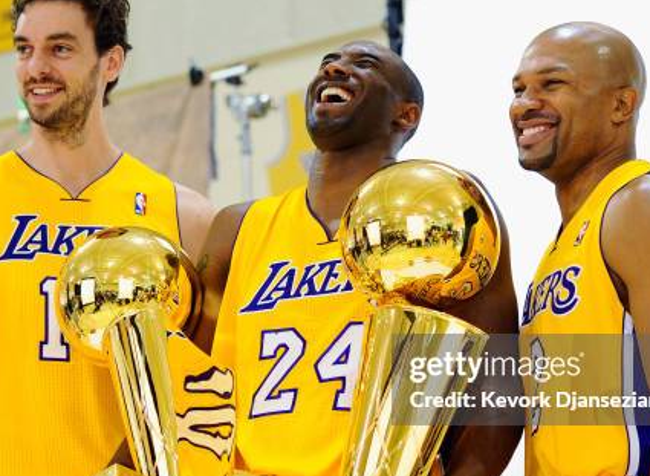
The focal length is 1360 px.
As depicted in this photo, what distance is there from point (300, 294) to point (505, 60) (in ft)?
5.18

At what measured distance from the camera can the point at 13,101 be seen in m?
8.63

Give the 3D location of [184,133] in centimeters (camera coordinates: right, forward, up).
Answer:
(-68, 657, 50)

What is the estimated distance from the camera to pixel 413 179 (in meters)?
2.38

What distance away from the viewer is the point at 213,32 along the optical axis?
768cm

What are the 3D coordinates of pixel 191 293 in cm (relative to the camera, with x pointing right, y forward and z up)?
(-27, 278, -11)

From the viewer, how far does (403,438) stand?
2294 mm

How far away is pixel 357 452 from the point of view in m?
2.29

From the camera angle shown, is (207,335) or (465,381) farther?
(207,335)

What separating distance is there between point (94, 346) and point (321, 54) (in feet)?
14.9

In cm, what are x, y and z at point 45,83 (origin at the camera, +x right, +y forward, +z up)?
(-67, 323, 37)

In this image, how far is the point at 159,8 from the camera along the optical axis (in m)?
7.97

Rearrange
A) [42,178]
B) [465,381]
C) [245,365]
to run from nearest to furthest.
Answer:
[465,381] < [245,365] < [42,178]

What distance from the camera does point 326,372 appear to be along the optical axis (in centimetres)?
266

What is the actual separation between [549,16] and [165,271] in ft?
5.95

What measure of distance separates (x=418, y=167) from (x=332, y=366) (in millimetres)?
477

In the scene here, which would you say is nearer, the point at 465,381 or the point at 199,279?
the point at 465,381

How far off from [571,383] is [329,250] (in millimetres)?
589

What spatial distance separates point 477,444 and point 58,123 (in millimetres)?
1331

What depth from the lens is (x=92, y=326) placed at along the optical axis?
2.62 meters

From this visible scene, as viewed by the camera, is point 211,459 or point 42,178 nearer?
point 211,459

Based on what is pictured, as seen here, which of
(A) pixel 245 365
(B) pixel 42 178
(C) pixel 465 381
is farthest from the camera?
(B) pixel 42 178

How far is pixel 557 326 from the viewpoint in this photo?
8.35 ft
